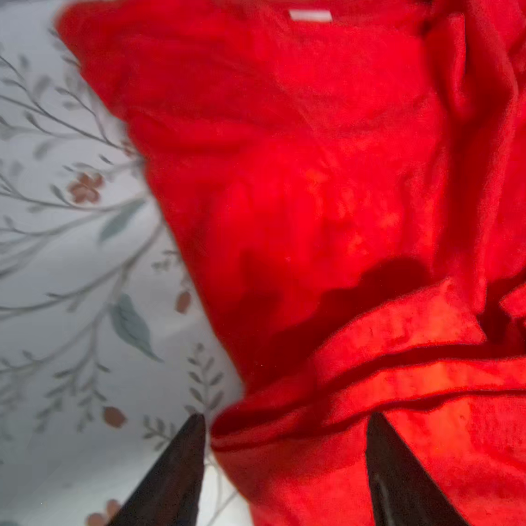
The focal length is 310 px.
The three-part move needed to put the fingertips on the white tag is 2cm to the right, 13cm up and 18cm forward.
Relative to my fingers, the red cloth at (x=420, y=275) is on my right.
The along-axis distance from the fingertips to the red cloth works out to 7cm.
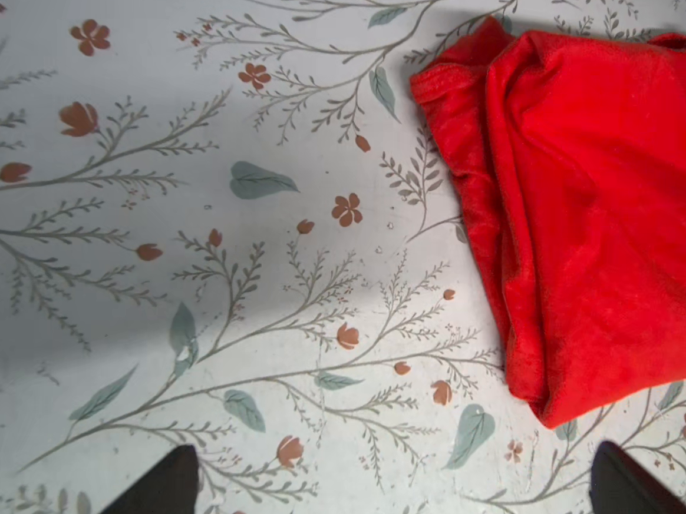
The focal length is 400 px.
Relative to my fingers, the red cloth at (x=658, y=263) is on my right.
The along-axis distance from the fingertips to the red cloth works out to 14cm.
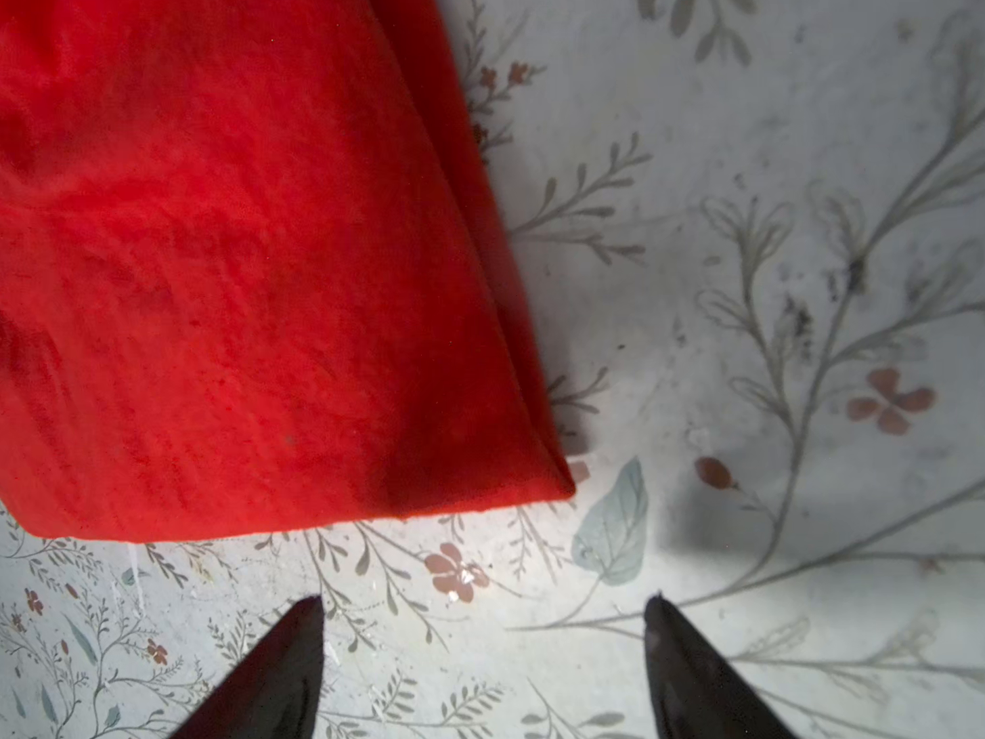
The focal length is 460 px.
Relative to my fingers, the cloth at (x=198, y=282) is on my left.
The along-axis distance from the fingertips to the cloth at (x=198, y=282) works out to 5cm.
